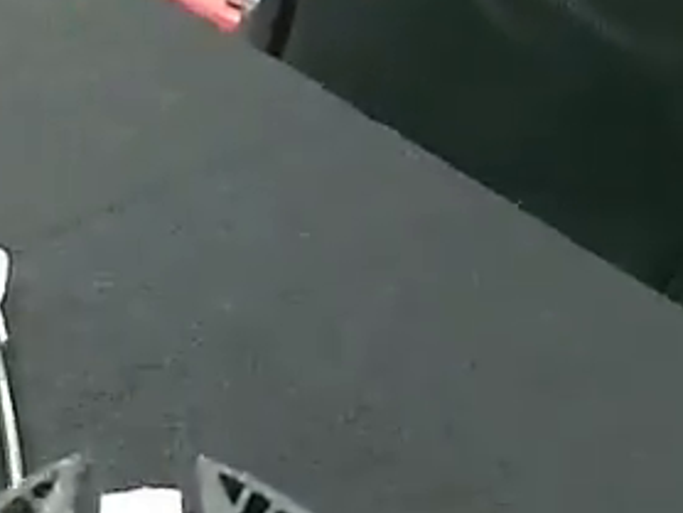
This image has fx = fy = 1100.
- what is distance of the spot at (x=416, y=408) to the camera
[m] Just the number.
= 0.342
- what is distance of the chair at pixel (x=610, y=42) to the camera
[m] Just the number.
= 0.613
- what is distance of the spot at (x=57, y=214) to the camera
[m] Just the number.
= 0.374
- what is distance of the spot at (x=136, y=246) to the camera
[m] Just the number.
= 0.372
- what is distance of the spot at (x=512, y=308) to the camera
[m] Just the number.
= 0.406
